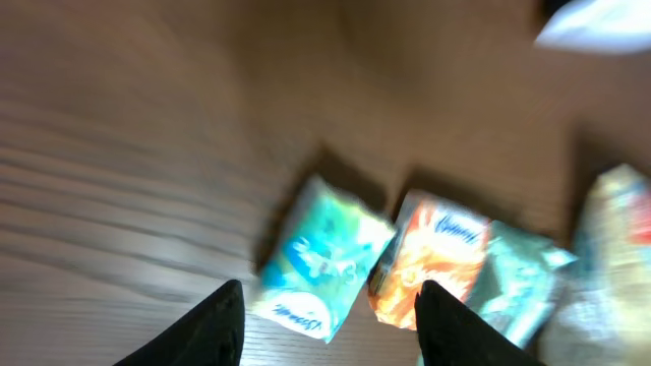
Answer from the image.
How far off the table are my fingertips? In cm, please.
10.2
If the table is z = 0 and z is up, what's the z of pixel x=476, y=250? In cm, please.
3.3
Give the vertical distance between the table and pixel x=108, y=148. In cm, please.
0.0
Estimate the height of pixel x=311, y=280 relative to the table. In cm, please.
3.4
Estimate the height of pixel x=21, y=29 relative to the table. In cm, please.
0.0
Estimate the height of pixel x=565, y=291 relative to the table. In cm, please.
1.9
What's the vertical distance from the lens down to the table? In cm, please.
18.5
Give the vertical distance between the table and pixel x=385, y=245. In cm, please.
2.9
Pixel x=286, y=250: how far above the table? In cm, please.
3.0
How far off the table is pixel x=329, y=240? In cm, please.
3.3
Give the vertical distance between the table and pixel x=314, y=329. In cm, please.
3.3
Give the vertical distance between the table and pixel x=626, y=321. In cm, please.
5.0
